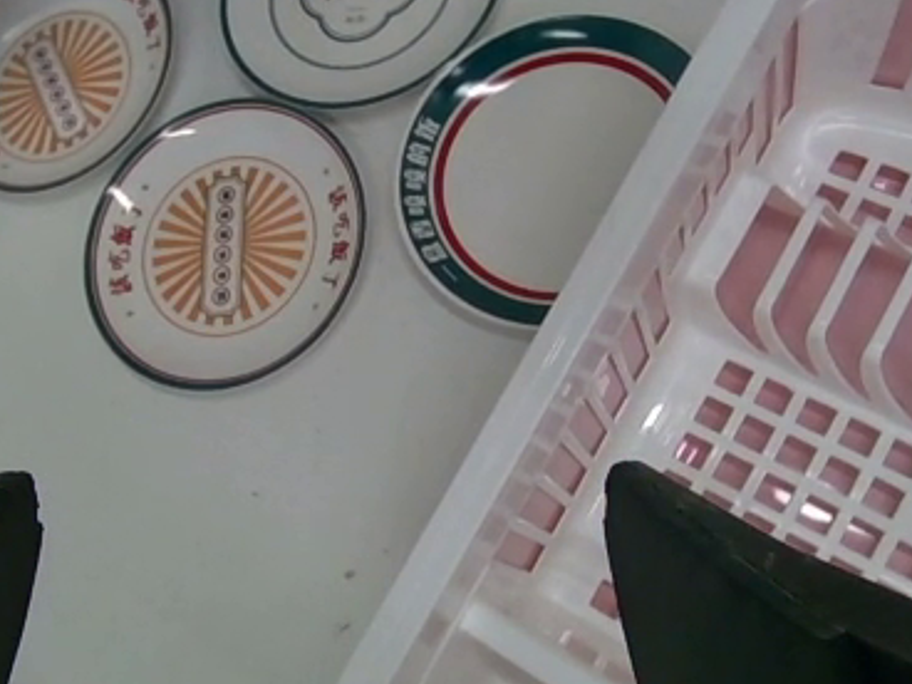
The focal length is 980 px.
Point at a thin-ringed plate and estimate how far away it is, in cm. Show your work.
Location: (226, 241)
Edge pixels: (224, 102), (224, 385)
Apparent size = 385 − 102 = 283 px
True size ≈ 17.4 cm
Depth = focal length × true size / apparent size = 980 × 17.4 / 283 = 60.3 cm
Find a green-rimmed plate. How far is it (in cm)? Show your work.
Location: (524, 142)
Edge pixels: (441, 288), (592, 15)
Apparent size = √((592 − 441)² + (288 − 15)²) = 312 px
True size ≈ 17.3 cm
Depth = focal length × true size / apparent size = 980 × 17.3 / 312 = 54.3 cm
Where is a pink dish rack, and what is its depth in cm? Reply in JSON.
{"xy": [848, 306], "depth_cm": 40.9}
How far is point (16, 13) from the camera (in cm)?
67.6
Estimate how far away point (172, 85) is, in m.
0.623
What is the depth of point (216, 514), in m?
0.541
